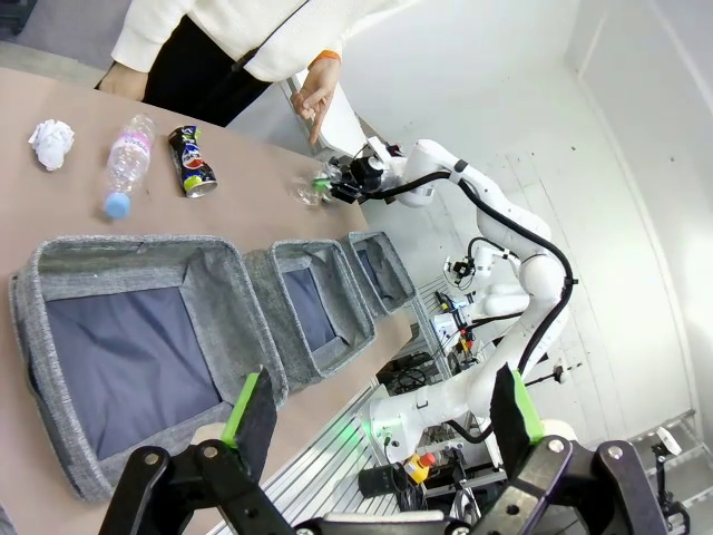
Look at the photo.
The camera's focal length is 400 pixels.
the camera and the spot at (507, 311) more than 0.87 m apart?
Yes.

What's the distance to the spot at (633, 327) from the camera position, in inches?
126.2

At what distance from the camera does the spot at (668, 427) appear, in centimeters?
305.3

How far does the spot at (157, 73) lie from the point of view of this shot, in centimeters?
66.4

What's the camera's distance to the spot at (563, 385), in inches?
137.1

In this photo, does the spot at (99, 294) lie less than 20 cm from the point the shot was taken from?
No.

